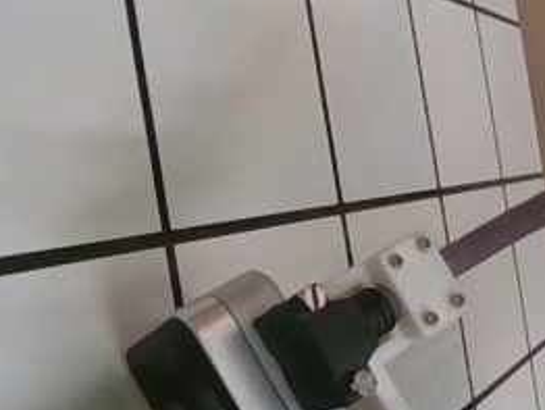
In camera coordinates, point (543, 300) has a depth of fifty-one centimetres.
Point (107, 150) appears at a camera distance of twenty centimetres.
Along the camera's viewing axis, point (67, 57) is twenty centimetres out.
